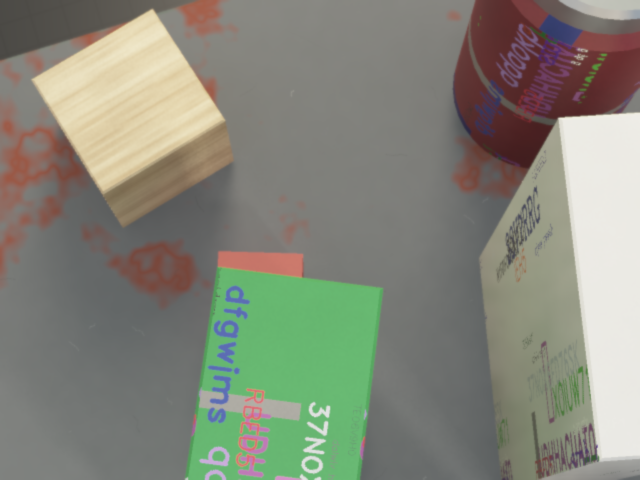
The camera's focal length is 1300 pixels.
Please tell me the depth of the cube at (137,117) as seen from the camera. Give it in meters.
Its depth is about 0.465 meters.

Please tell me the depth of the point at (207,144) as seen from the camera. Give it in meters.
Its depth is about 0.477 meters.

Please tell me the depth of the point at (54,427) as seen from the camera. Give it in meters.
Its depth is about 0.490 meters.

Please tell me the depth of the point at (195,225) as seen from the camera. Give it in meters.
Its depth is about 0.509 meters.

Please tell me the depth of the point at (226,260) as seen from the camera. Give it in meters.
Its depth is about 0.474 meters.

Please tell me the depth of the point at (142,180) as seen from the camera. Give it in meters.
Its depth is about 0.471 meters.

